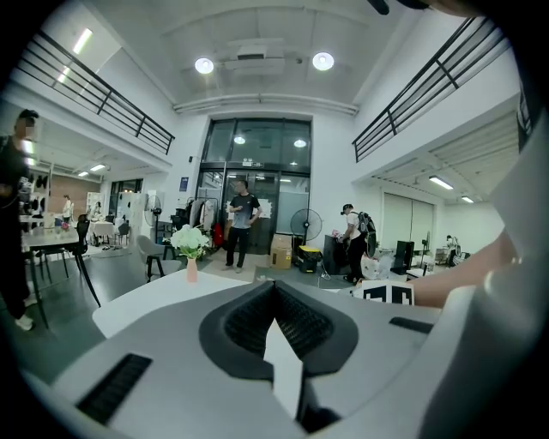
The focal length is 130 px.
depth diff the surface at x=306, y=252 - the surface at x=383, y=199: -0.82 meters
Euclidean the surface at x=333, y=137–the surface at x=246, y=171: 3.13 meters
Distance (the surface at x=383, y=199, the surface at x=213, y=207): 5.61 meters
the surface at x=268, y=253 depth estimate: 4.06 meters
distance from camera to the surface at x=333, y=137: 3.72 meters
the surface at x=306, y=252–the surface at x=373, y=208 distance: 2.87 meters
